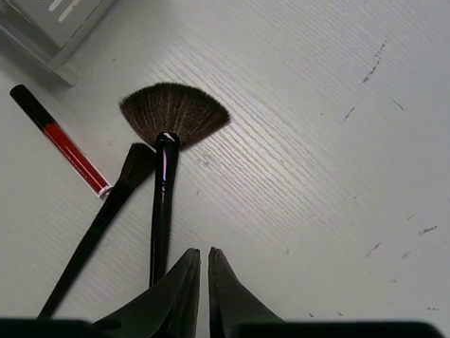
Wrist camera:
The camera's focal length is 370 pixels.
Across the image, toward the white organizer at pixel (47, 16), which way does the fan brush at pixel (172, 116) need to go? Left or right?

left

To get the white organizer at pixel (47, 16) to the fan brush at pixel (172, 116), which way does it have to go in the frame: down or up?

down

